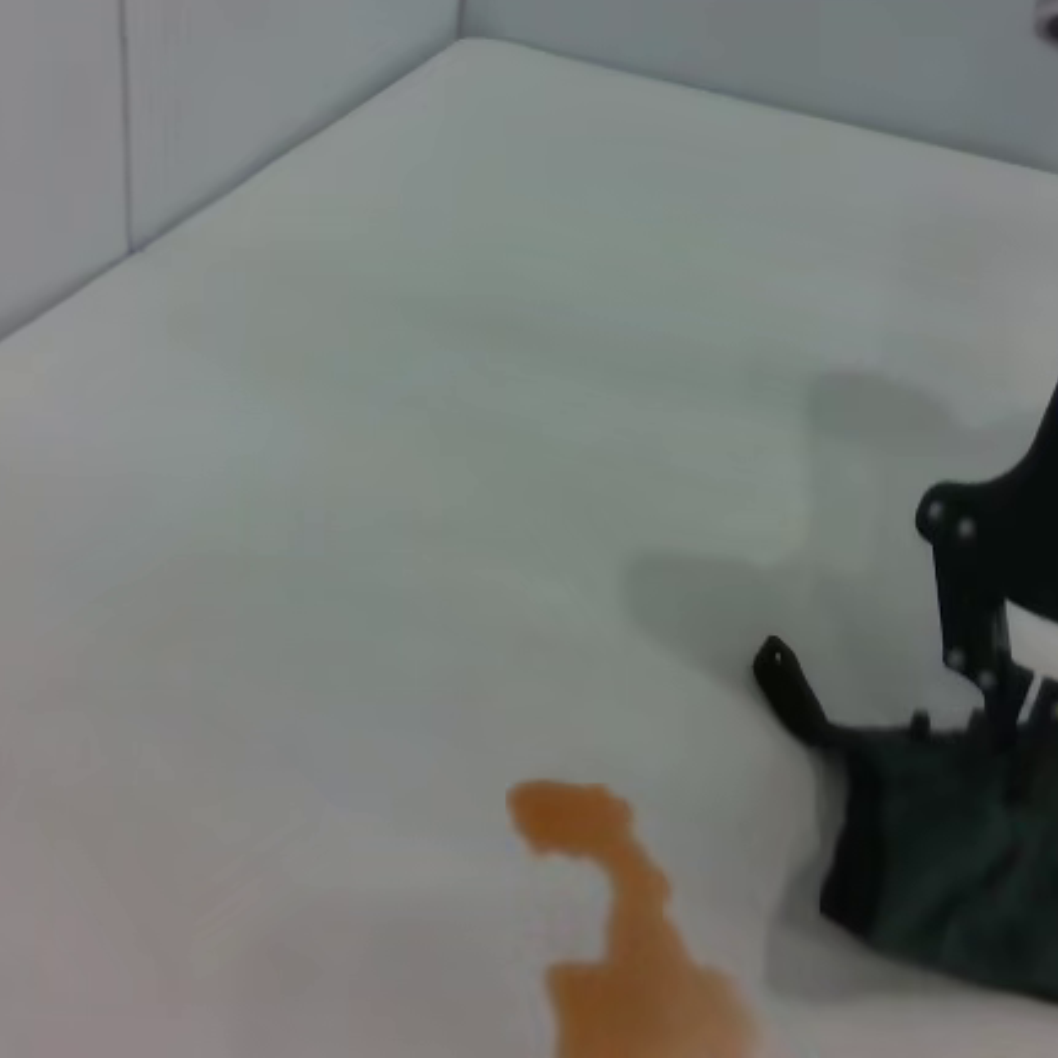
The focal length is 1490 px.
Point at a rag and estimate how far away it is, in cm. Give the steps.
Location: (1012, 865)
Edge pixels: (931, 967), (989, 648)
Apparent span = √((989 - 931)² + (967 - 648)²) = 324 px
Real span ≈ 9.0 cm
Distance from the camera = focal length · real span / apparent span = 1490 · 9.0 / 324 = 41.4 cm
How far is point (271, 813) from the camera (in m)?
0.426
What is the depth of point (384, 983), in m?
0.385
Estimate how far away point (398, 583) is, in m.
0.517
